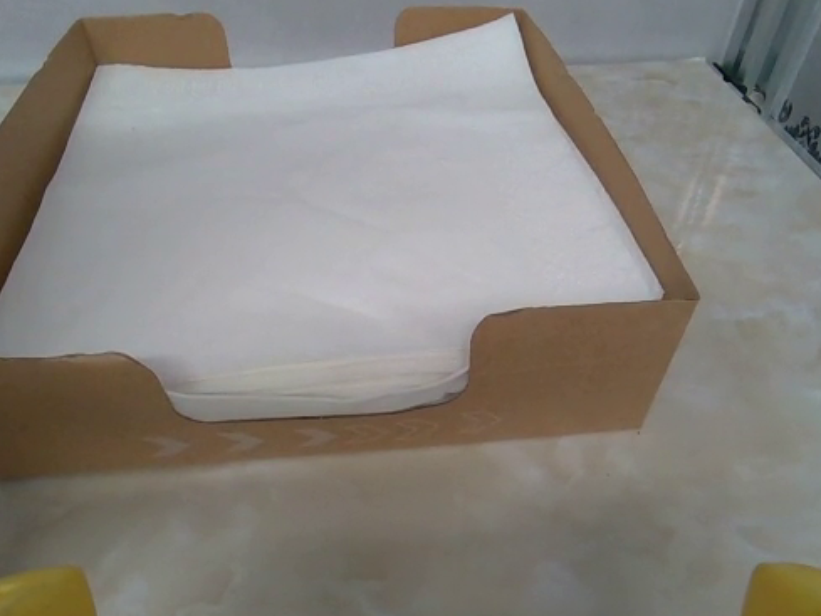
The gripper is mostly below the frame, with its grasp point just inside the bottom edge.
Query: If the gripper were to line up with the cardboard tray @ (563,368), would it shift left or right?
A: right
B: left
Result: A
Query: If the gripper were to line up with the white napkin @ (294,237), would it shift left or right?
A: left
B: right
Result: A
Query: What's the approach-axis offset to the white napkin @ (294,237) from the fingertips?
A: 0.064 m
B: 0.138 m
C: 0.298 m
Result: B
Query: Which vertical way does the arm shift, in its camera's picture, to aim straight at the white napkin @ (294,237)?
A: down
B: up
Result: B
